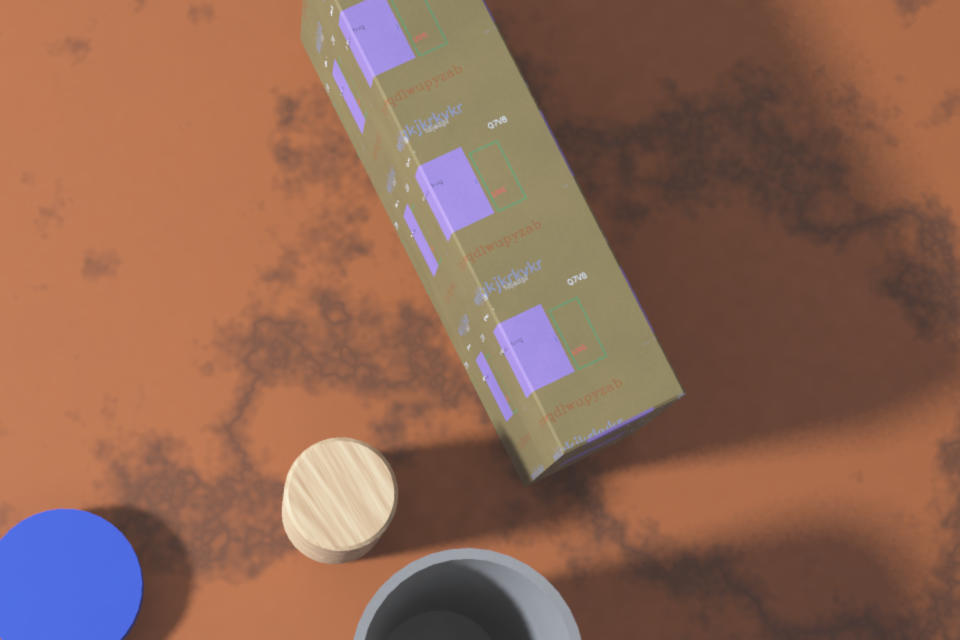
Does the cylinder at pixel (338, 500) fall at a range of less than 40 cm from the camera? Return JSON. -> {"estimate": false}
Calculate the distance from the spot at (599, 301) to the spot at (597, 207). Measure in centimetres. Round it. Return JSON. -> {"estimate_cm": 11}
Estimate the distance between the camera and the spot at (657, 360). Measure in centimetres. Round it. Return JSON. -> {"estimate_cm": 64}
